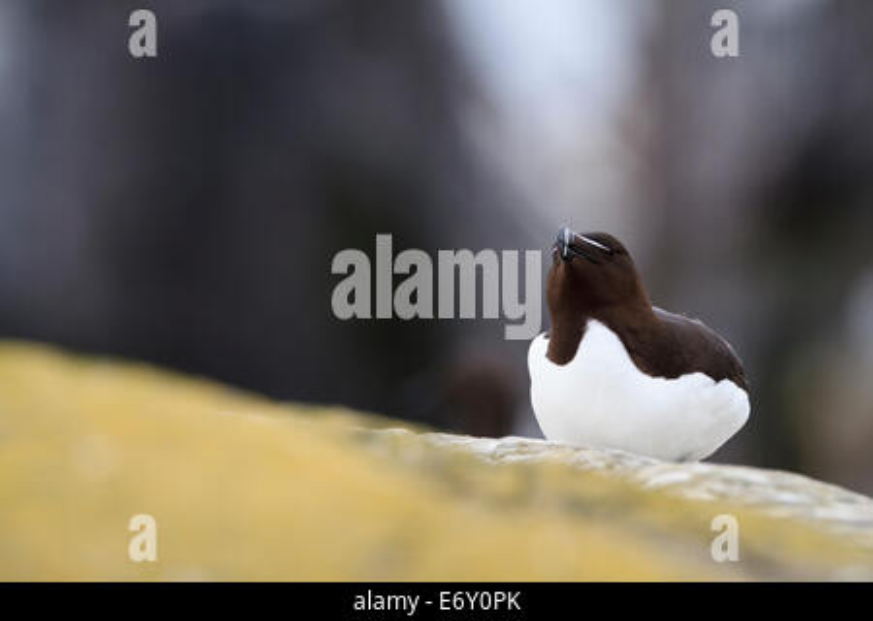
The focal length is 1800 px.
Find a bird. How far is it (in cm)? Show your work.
Position in the image: (627, 361)
Edges: (548, 276), (714, 451)
Size in pixels = √((714 − 548)² + (451 − 276)²) = 241 px
Real size ≈ 20.0 cm
Distance from the camera = focal length × real size / size in pixels = 1800 × 20.0 / 241 = 149.4 cm
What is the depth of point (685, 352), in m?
1.513
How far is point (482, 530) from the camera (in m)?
1.127
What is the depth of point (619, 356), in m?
1.481
